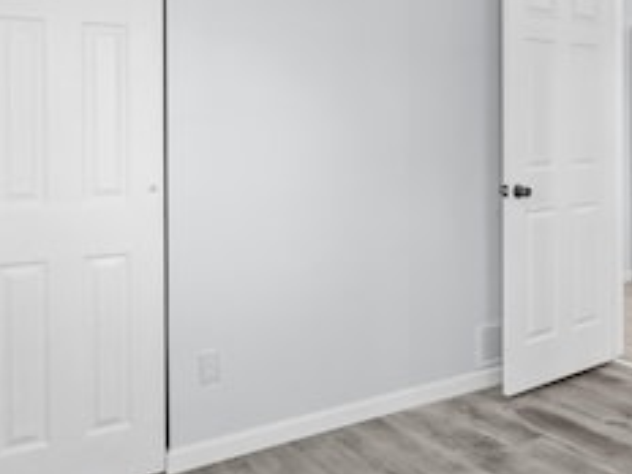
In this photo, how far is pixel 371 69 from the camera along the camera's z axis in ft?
11.3

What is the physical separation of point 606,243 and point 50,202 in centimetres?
254

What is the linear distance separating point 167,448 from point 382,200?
49.0 inches

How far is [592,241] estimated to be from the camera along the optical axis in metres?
3.91

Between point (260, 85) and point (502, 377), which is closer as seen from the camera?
point (260, 85)

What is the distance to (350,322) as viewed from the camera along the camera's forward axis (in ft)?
11.6

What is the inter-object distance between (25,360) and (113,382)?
0.95ft

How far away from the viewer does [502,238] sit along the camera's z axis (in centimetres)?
374

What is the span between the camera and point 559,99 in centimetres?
368

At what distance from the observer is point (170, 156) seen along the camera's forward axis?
315cm

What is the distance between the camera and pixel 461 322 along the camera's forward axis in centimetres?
381

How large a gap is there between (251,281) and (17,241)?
0.82 m

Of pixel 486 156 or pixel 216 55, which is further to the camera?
pixel 486 156

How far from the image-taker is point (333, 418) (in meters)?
3.54

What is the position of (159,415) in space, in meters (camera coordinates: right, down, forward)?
(-0.52, 0.63, 3.25)

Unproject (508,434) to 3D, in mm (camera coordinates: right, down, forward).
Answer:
(801, 807, 3303)

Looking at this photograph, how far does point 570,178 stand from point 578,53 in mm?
635

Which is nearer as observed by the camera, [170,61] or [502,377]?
[170,61]

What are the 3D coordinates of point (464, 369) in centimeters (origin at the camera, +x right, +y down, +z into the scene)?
(72, 62, 383)

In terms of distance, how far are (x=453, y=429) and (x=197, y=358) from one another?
107 cm

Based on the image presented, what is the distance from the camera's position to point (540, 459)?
3035 mm
